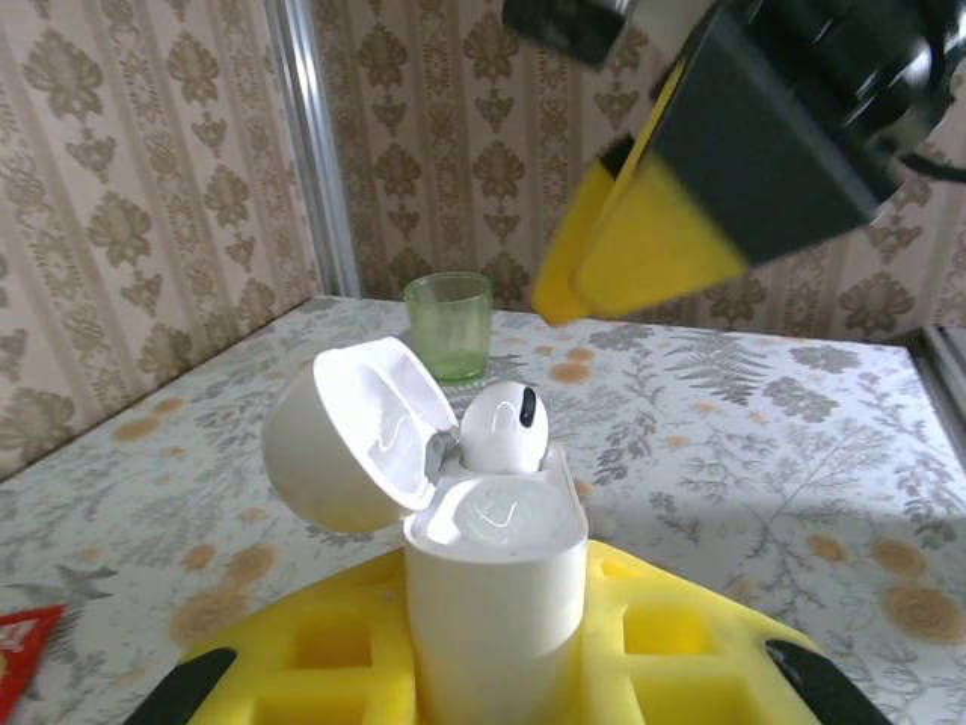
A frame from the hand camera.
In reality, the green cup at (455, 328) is 7.4 cm wide.
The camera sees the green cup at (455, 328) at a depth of 53.4 cm.
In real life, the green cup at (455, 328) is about 11.0 cm long.
